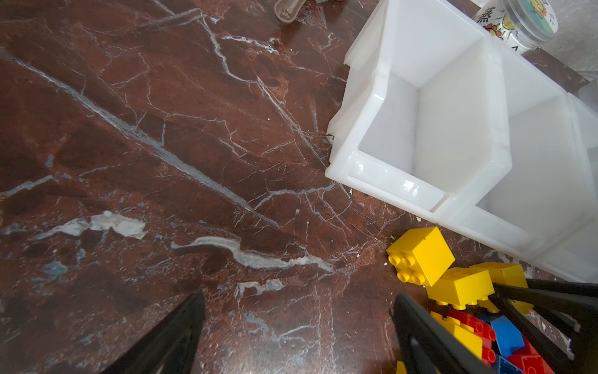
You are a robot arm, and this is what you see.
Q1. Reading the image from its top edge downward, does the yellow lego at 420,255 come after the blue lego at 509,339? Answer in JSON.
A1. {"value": "no"}

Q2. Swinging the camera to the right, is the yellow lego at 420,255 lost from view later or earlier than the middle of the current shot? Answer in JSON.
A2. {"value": "later"}

